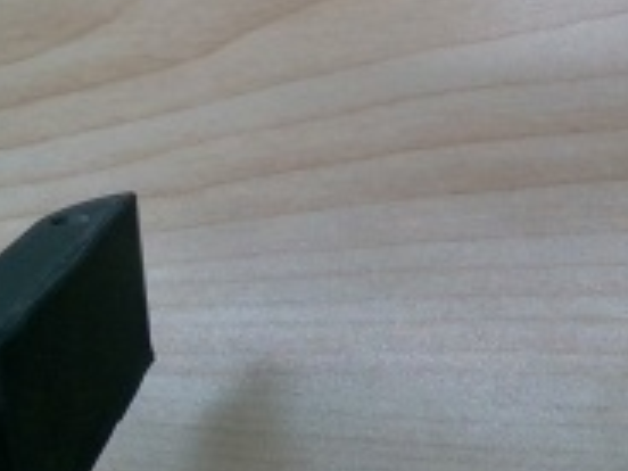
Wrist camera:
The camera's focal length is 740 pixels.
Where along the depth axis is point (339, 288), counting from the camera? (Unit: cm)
11.9
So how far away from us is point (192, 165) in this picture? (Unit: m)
0.137
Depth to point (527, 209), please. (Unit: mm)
117
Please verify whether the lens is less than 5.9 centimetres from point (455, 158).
No.
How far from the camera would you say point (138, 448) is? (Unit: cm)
11.5
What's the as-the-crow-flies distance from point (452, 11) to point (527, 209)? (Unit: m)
0.046
